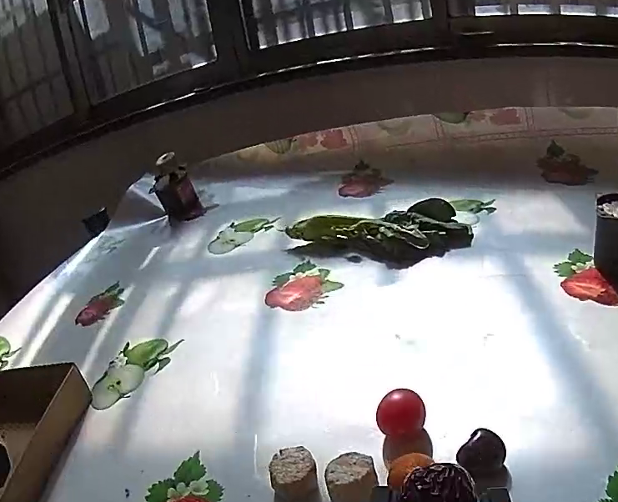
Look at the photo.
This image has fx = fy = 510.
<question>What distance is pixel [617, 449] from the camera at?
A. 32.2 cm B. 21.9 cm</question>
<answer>B</answer>
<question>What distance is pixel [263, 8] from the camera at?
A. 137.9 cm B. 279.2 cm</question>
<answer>A</answer>
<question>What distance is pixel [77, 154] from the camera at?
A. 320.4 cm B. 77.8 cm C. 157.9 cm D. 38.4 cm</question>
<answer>C</answer>
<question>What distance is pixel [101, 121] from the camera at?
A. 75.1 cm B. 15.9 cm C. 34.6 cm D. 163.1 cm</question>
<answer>D</answer>
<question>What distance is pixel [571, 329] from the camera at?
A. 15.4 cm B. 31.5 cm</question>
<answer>B</answer>
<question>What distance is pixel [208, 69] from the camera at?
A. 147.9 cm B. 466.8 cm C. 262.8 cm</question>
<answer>A</answer>
